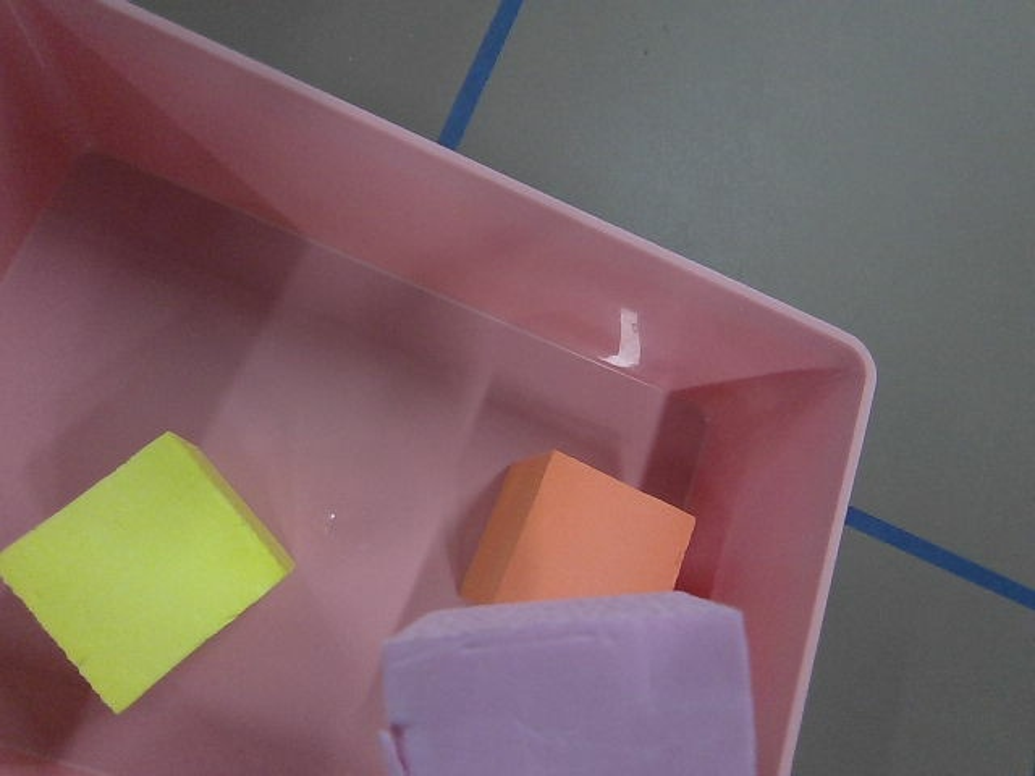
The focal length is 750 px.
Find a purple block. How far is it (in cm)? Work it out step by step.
Location: (620, 686)
Endpoints: (385, 683), (749, 683)
Size in pixels = 749 - 385 = 364 px
Physical size ≈ 6.6 cm
Depth = focal length · physical size / size in pixels = 750 · 6.6 / 364 = 13.6 cm
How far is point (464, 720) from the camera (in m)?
0.134
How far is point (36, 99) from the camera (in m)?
0.268
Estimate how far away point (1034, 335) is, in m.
0.415
